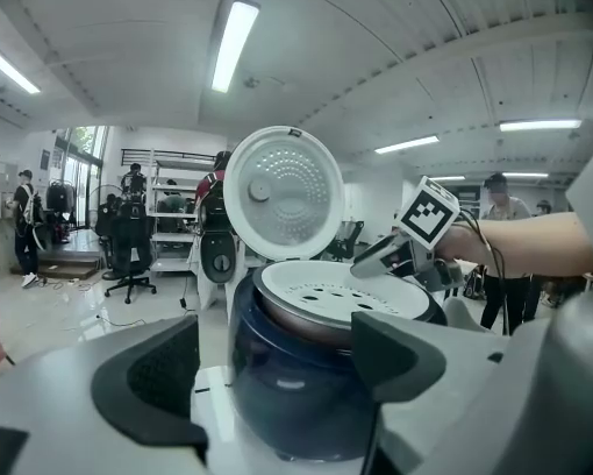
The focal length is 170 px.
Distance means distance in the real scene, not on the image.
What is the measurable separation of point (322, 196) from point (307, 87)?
2546 millimetres

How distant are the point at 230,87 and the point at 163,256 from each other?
9.770 feet

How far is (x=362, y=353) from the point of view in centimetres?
7.6

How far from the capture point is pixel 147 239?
164.1 cm

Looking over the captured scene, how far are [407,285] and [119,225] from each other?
2.30 m

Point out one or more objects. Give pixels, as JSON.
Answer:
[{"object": "cooker", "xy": [292, 403]}]

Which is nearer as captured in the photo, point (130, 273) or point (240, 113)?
point (130, 273)

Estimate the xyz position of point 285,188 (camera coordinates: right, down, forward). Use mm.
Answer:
(-21, -97, 335)

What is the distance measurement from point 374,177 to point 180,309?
18.192 feet

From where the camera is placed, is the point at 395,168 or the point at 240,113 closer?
the point at 240,113

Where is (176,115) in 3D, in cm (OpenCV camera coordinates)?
(-208.2, -215.9, 227.1)

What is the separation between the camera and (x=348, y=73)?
1652 mm

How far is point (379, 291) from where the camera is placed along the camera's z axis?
0.28 m

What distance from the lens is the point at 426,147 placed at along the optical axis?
132.02 inches

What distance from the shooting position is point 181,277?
2355 mm

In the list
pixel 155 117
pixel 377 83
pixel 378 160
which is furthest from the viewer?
pixel 378 160

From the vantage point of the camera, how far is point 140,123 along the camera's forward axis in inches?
80.29

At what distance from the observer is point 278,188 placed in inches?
12.91
